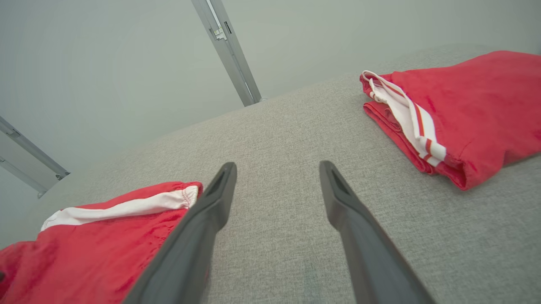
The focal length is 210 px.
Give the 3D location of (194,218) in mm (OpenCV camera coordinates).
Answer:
(-27, 24, 74)

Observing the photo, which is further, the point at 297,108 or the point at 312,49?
the point at 312,49

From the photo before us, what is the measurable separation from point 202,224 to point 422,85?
27.8 centimetres

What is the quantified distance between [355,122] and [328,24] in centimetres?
45.0

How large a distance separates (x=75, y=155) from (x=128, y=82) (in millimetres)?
480

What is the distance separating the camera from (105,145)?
0.820 meters

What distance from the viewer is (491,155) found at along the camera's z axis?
5.83 inches

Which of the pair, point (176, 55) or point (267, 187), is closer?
point (267, 187)

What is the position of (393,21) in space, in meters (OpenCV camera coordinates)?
(0.343, -0.364, 0.561)

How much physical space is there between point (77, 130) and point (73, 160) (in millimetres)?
189

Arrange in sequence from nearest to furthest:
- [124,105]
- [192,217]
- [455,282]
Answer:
1. [192,217]
2. [455,282]
3. [124,105]

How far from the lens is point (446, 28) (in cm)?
56.8

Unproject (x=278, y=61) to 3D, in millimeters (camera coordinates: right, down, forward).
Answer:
(25, -279, 637)

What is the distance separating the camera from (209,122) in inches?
16.70

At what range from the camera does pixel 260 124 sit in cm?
33.0

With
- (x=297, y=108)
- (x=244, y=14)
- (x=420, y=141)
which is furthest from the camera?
(x=244, y=14)

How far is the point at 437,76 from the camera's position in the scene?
0.233 m

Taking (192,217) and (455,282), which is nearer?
(192,217)

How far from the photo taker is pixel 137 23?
1.835 feet

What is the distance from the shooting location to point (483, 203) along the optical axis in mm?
147

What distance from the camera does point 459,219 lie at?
5.75 inches

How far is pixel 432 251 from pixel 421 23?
67.9 centimetres

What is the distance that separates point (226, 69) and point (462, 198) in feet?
2.094
